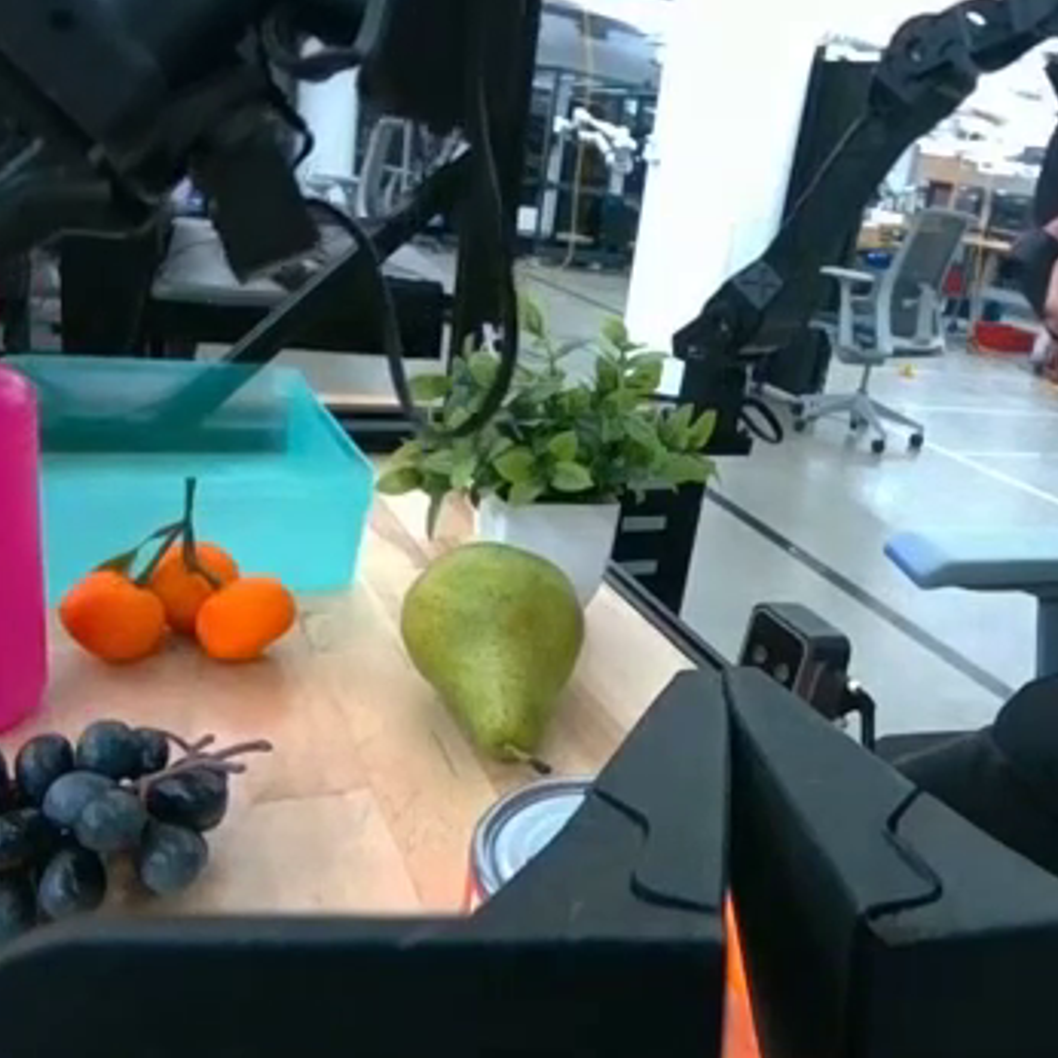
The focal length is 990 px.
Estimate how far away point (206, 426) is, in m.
0.690
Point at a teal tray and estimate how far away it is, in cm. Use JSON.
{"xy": [301, 518], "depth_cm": 50.4}
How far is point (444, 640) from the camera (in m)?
0.412
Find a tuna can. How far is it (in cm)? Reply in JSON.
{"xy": [524, 817], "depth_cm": 31.9}
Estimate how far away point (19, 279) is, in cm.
79.7
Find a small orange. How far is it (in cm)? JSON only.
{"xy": [184, 588], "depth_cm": 44.7}
